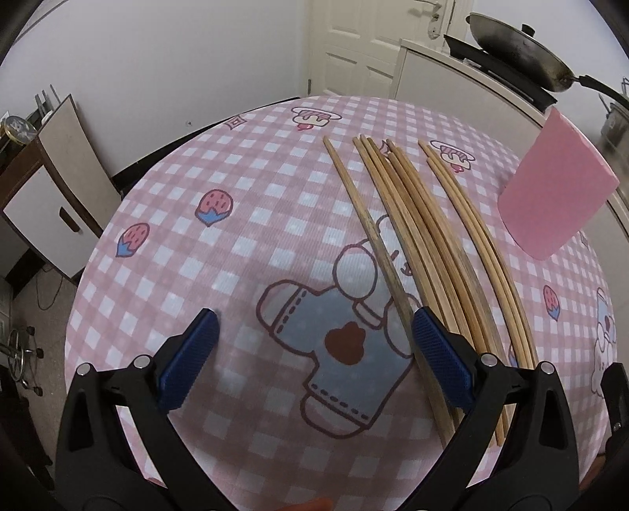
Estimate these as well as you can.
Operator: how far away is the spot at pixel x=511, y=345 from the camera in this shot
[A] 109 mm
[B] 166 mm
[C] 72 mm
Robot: [A]
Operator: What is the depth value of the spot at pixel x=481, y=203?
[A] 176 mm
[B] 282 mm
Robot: [A]
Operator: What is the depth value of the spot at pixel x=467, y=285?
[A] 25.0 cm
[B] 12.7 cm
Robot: [B]
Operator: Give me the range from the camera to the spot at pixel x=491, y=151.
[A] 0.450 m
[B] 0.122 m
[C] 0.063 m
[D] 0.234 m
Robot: [D]
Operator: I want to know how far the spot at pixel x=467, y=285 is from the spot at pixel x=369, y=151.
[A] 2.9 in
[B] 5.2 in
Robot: [B]
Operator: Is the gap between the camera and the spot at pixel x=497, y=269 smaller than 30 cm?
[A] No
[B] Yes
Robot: [B]
